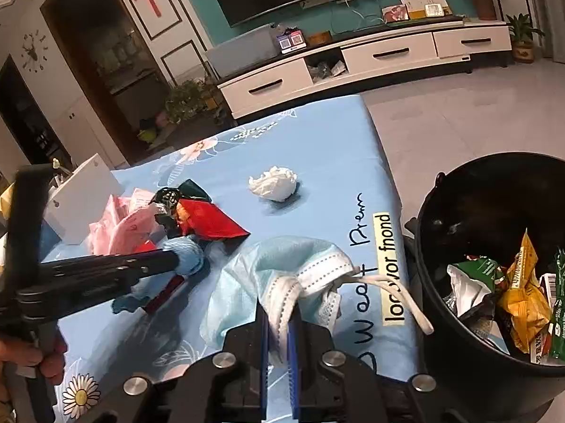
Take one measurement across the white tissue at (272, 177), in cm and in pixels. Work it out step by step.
Real size ≈ 3.5 cm
Opposite edges: (269, 199), (275, 166)
Size in the image = sqrt((275 - 269)^2 + (199 - 166)^2) = 34 px
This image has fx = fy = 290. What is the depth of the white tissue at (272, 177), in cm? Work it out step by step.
Distance from the camera = focal length * real size / size in the image = 290 * 3.5 / 34 = 29.9 cm
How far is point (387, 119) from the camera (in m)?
1.272
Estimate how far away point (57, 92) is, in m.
2.127
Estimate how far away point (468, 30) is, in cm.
119.4
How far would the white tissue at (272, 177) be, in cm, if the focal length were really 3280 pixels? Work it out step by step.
Distance from the camera = focal length * real size / size in the image = 3280 * 3.5 / 34 = 337.6 cm
